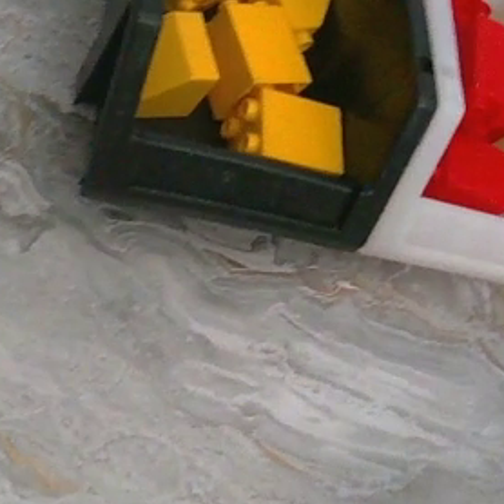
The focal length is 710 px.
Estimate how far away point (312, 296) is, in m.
0.312
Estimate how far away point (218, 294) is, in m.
0.294
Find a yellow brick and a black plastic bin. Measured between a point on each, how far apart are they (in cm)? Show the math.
Yellow brick: at (180, 77), depth ~ 28.3 cm
Black plastic bin: at (370, 62), depth ~ 29.5 cm
Difference across the image ~ 8.0 cm
Depth difference = 29.5 - 28.3 = 1.2 cm
Distance = sqrt(difference across the image**2 + depth difference**2) = sqrt(8.0**2 + 1.2**2) = 8.1 cm
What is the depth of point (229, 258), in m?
0.302
